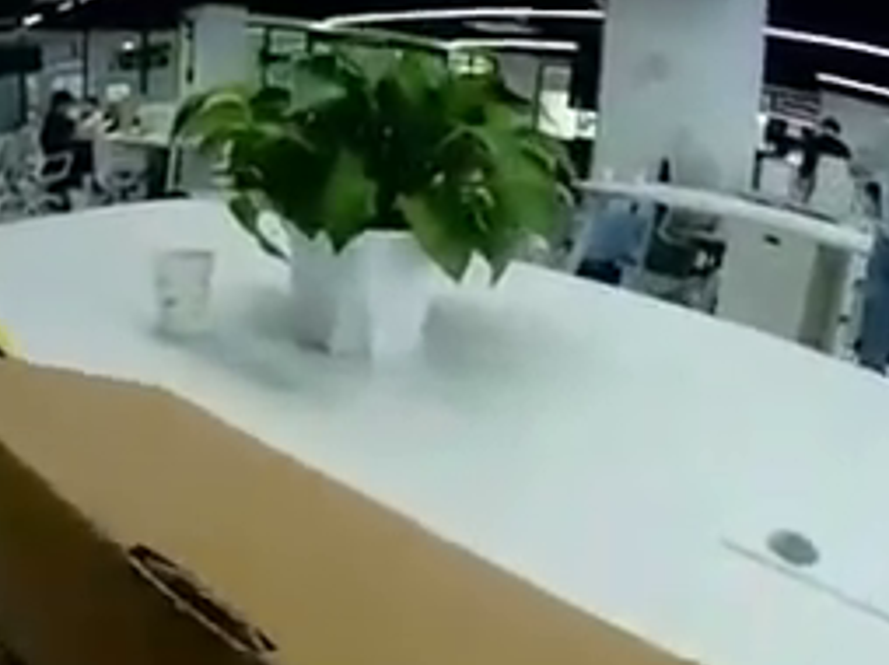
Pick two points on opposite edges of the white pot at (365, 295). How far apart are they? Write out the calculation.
True span ≈ 14.0 cm
Opposite edges: (293, 292), (433, 297)
Span in the image = √((433 - 293)² + (297 - 292)²) = 140 px
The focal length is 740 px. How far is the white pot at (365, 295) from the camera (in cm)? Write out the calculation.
Depth = focal length × true span / span in the image = 740 × 14.0 / 140 = 74.0 cm
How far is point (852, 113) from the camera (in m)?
4.891
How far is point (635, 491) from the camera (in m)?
0.495
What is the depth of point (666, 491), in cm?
49.7
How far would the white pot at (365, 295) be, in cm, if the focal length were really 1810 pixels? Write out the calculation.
Depth = focal length × true span / span in the image = 1810 × 14.0 / 140 = 181.0 cm
